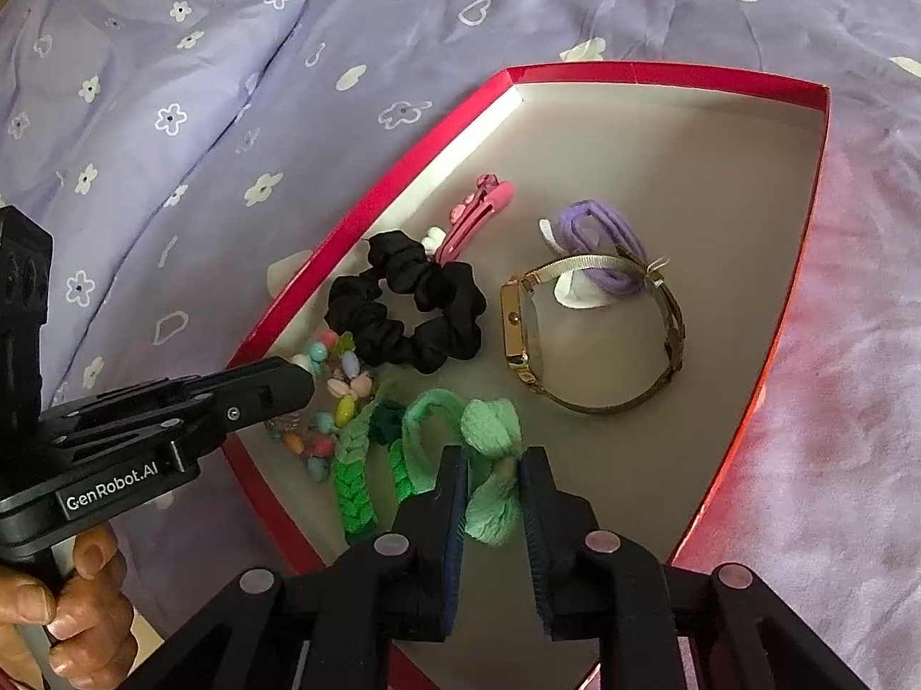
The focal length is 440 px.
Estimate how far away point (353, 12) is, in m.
0.420
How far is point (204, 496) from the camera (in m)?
0.185
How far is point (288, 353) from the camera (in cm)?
22.0
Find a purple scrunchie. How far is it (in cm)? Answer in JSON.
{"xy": [576, 233], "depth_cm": 17.0}
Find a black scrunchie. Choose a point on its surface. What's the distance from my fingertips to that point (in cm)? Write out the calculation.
Where the fingertips would meet: pixel (487, 467), depth ≈ 12.9 cm
Black scrunchie: pixel (445, 288), depth ≈ 17.1 cm
Ahead = object depth − fingertip depth = 17.1 − 12.9 = 4.2 cm
Right of the fingertips ≈ -1.6 cm
Down from the fingertips ≈ -5.9 cm
Straight-line distance = √(ahead² + right² + down²) = √(4.2² + (-1.6)² + (-5.9)²) = 7.4 cm
